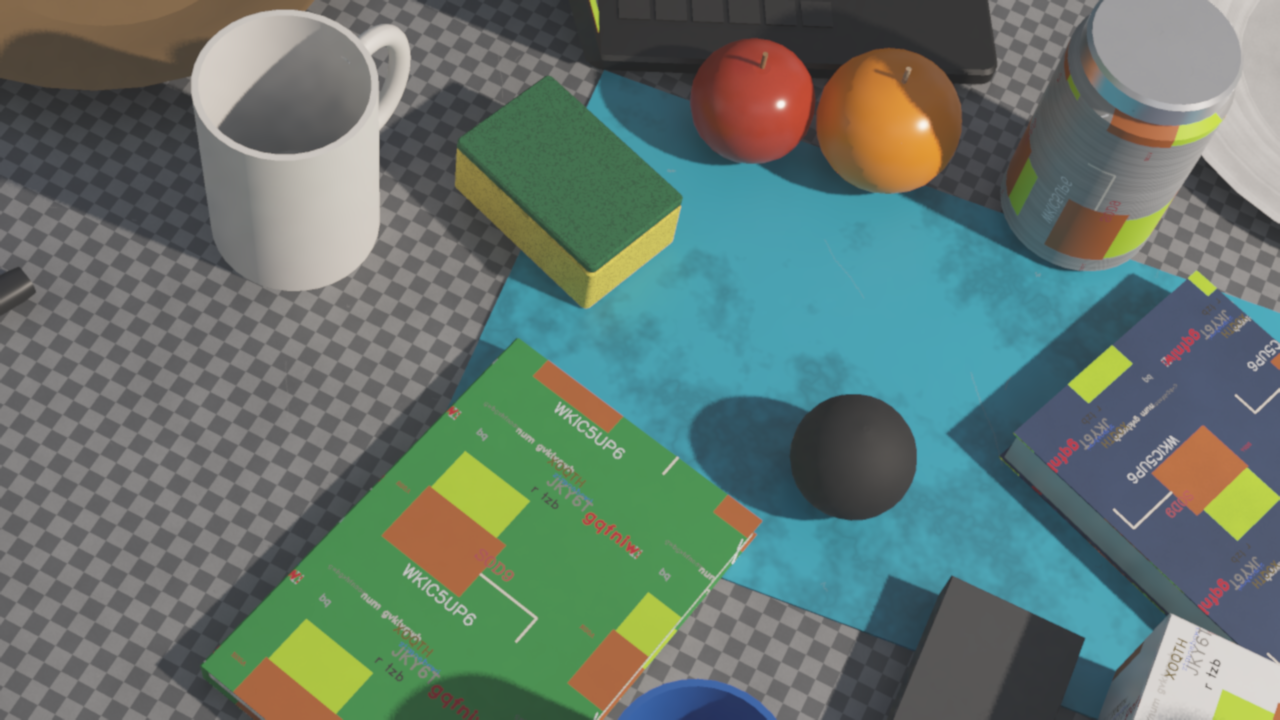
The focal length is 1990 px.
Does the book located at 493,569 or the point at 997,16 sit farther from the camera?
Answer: point at 997,16
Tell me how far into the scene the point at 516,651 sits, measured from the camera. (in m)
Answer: 0.840
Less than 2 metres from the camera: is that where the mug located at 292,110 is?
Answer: yep
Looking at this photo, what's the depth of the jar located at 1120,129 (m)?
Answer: 0.879
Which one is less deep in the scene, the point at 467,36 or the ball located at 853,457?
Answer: ball located at 853,457
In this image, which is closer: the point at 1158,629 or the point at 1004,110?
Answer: point at 1158,629
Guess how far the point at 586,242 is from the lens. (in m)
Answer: 0.913
